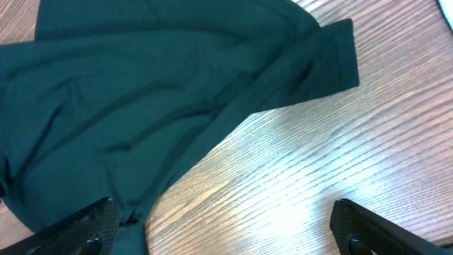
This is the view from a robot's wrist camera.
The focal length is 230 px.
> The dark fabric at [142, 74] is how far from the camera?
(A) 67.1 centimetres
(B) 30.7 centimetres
B
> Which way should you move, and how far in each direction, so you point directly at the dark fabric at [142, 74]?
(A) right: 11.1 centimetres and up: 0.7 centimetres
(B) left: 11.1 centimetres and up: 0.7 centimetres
B
